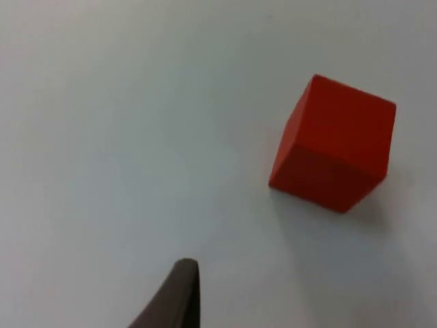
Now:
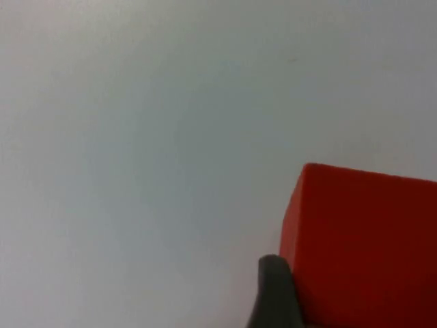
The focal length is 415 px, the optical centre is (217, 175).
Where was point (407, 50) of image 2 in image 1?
[335, 33]
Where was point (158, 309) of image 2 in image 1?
[157, 148]
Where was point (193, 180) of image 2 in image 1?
[187, 83]
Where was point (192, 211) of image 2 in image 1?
[184, 100]
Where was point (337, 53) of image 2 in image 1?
[291, 26]
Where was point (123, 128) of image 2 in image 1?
[145, 43]
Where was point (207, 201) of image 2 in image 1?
[194, 97]
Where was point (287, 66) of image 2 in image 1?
[257, 27]
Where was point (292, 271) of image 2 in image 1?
on the gripper
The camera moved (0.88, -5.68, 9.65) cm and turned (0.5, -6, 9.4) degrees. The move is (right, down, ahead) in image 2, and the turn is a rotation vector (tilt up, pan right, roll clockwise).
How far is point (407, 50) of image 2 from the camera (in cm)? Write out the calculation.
Same point in image 1: (335, 33)
Lens distortion: small
Without the rotation = (335, 33) rotated by (-0.5, 6, -9.4) degrees = (357, 11)
Parallax in x = 357 - 407 = -50 px
Pixels from centre = 357 - 217 = 140 px
Depth = (focal length · move right - pixels from centre · move ahead) / parallax = (415 · 0.88 - 140 · 9.65) / (-50) = (365.2 - 1351) / (-50) = -985.8 / (-50) = 19.7 cm
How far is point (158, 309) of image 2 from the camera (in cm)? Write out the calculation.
Same point in image 1: (157, 148)
Lens distortion: small
Without the rotation = (157, 148) rotated by (-0.5, 6, -9.4) degrees = (197, 158)
Parallax in y = 158 - 309 = -151 px
Pixels from centre = 158 - 175 = -17 px
Depth = (focal length · move down - pixels from centre · move ahead) / parallax = (415 · (-5.68) - (-17) · 9.65) / (-151) = (-2357.2 - (-164.05)) / (-151) = -2193.15 / (-151) = 14.5 cm
